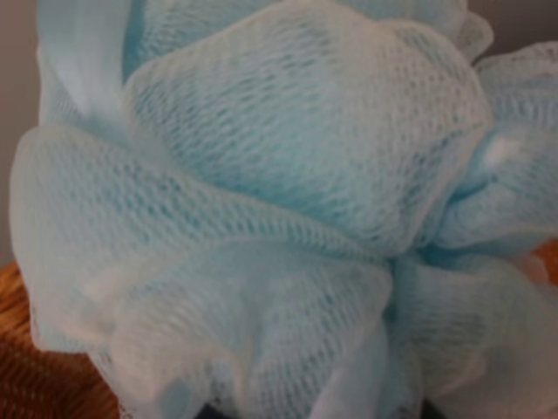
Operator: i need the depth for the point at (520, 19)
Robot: Roughly 40.5 cm from the viewpoint.
